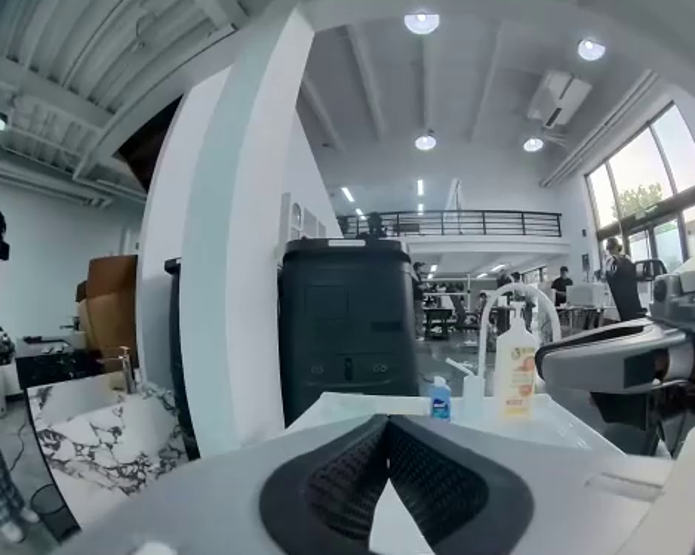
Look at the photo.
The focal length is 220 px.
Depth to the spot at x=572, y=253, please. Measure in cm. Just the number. 411.6
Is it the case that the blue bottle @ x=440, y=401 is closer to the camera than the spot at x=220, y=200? yes
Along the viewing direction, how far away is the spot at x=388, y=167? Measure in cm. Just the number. 579.1
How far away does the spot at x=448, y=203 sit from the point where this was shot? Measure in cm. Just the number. 570.5
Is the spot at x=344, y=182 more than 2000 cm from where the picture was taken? no
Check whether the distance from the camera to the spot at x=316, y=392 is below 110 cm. yes
